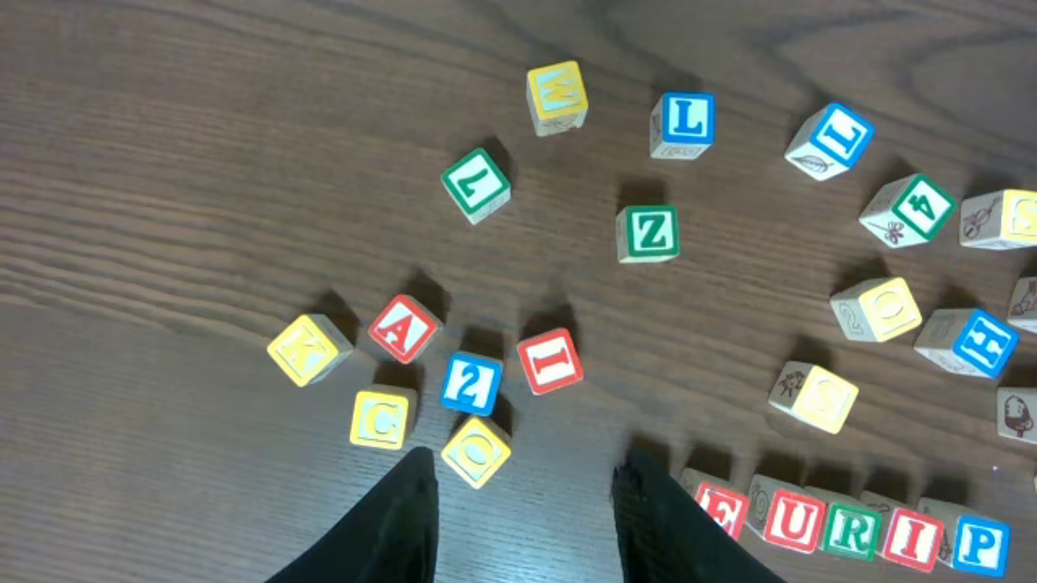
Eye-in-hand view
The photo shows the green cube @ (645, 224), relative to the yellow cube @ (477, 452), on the right.
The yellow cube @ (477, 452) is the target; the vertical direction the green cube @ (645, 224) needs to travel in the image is down.
